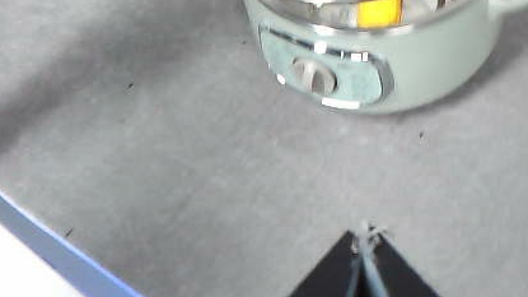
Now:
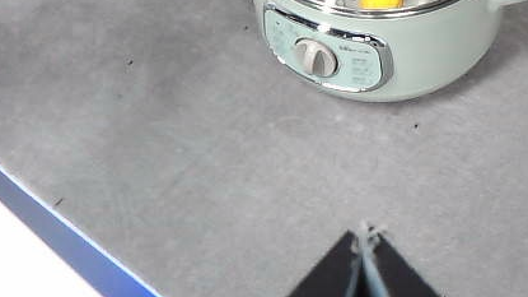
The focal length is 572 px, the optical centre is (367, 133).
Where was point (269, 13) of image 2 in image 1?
[264, 34]
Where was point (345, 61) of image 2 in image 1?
[344, 79]
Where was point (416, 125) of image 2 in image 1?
[421, 134]
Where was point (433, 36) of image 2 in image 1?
[433, 48]
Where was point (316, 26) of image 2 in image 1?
[312, 45]
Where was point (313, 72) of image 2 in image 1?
[313, 90]
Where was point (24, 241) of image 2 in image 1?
[37, 274]
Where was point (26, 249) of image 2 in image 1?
[39, 282]
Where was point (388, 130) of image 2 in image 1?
[393, 141]
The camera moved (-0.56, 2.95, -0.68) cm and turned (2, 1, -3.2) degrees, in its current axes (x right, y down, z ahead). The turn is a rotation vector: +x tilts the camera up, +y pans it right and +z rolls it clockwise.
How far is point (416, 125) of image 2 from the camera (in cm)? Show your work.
Same point in image 1: (421, 134)
Lens distortion: small
Corrected for the turn = (421, 134) rotated by (-2, -1, 3.2) degrees = (410, 157)
Parallax in y = 157 - 125 = 32 px
Pixels from centre = 157 - 133 = 24 px
Depth = (focal length × move down - pixels from centre × move ahead) / parallax = (572 × 2.95 - 24 × (-0.68)) / 32 = (1687.4 - (-16.32)) / 32 = 1703.72 / 32 = 53.2 cm
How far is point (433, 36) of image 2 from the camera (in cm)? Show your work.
Same point in image 1: (433, 48)
Lens distortion: small
Corrected for the turn = (433, 48) rotated by (-2, -1, 3.2) degrees = (427, 72)
Parallax in y = 72 - 36 = 36 px
Pixels from centre = 72 - 133 = -61 px
Depth = (focal length × move down - pixels from centre × move ahead) / parallax = (572 × 2.95 - (-61) × (-0.68)) / 36 = (1687.4 - 41.48) / 36 = 1645.92 / 36 = 45.7 cm
